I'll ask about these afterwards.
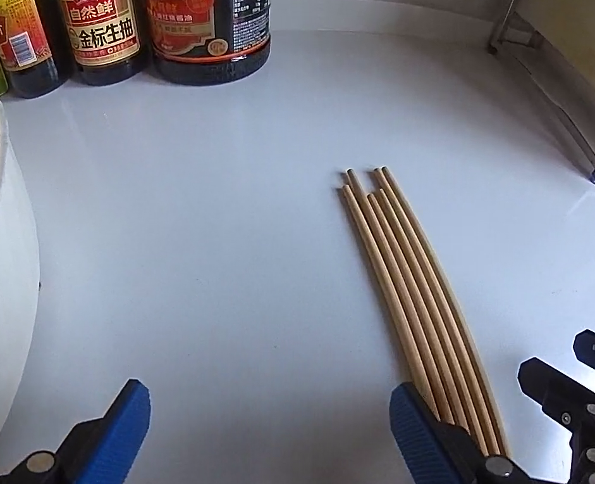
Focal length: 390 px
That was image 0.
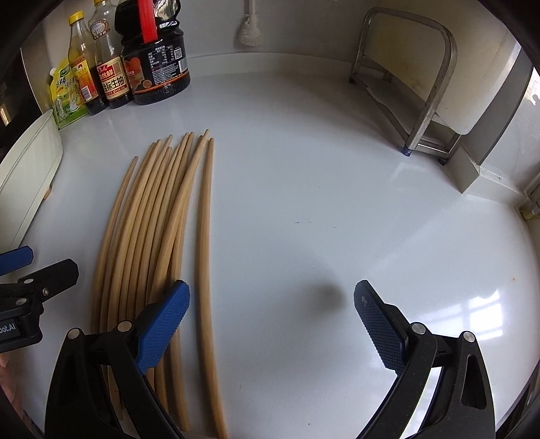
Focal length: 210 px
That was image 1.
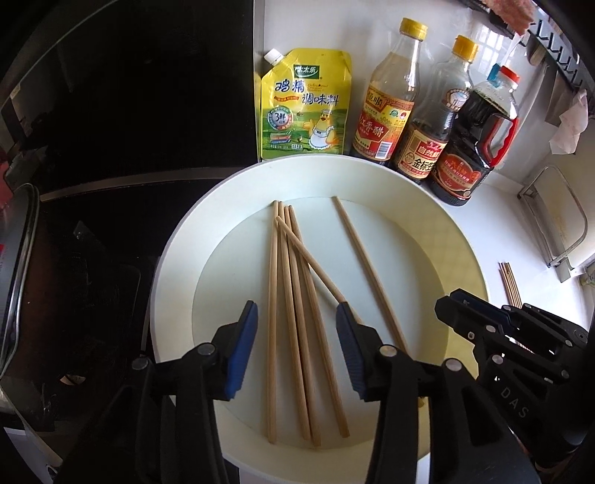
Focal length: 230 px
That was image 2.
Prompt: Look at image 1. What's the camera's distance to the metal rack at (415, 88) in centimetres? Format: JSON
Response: {"value_cm": 15}

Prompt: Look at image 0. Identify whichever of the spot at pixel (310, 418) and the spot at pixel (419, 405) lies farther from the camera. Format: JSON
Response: {"value": "spot at pixel (310, 418)"}

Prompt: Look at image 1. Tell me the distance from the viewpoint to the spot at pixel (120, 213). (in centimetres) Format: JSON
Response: {"value_cm": 14}

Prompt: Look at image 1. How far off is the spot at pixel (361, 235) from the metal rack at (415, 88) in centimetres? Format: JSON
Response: {"value_cm": 19}

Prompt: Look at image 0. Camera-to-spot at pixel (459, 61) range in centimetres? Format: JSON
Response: {"value_cm": 37}

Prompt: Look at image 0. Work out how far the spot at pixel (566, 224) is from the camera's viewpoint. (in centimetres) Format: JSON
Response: {"value_cm": 26}

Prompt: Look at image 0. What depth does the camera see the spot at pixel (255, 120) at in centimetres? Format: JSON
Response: {"value_cm": 27}

